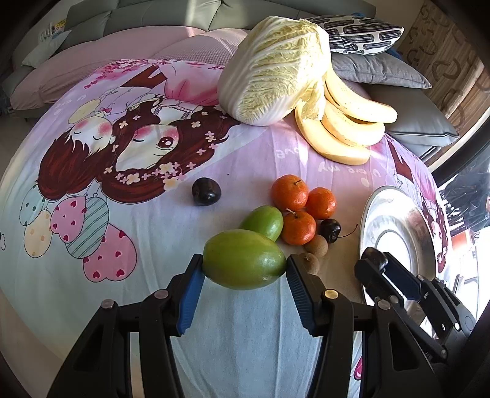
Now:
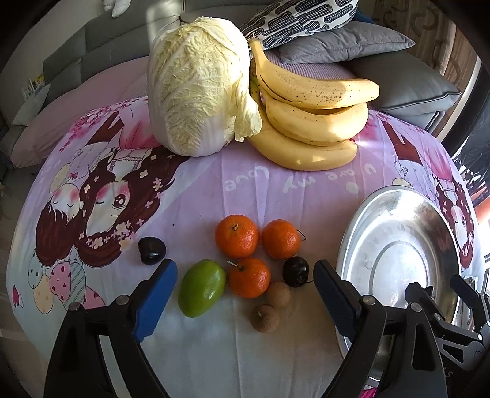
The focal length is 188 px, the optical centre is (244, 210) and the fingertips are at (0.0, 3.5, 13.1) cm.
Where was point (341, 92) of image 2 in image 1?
[373, 110]
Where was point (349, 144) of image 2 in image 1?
[366, 150]
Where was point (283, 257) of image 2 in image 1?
[323, 217]
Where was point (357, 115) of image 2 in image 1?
[377, 130]
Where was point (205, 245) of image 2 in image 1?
[259, 196]
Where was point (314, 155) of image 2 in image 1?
[342, 151]
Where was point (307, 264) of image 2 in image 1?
[339, 225]
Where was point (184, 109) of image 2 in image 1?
[273, 81]
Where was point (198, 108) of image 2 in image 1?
[285, 85]
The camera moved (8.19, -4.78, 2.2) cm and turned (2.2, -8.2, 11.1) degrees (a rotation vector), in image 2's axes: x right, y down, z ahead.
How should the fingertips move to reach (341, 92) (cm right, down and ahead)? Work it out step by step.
Match in image 1: (373, 110)
Lens distortion: too large to triangulate
Estimated depth: about 16.3 cm
Right of the camera: about 11.2 cm
Down from the camera: about -13.5 cm
From the fingertips = (right, down, depth) - fingertips = (11.2, -13.5, 16.3) - (0.0, 3.5, 13.1) = (11.2, -17.0, 3.2) cm
Would closing now pinch that exact spot? no
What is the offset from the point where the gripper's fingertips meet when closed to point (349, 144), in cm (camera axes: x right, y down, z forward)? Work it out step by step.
Match in image 1: (366, 150)
Lens distortion: too large to triangulate
Estimated depth: about 22.0 cm
Right of the camera: about 14.7 cm
Down from the camera: about -9.1 cm
From the fingertips = (right, down, depth) - fingertips = (14.7, -9.1, 22.0) - (0.0, 3.5, 13.1) = (14.7, -12.6, 8.9) cm
Would closing now pinch that exact spot? no
